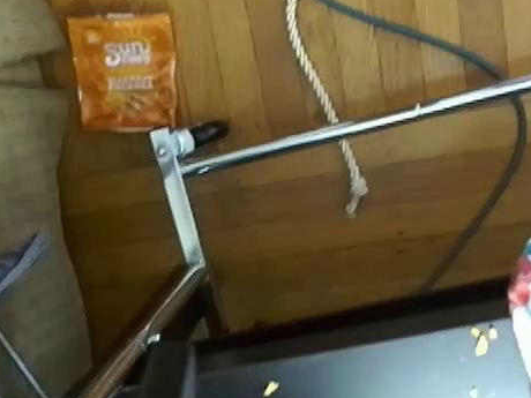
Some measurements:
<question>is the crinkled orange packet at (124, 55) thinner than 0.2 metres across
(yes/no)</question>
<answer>Yes.</answer>
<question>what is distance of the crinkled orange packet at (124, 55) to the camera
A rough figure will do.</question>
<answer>44 inches.</answer>
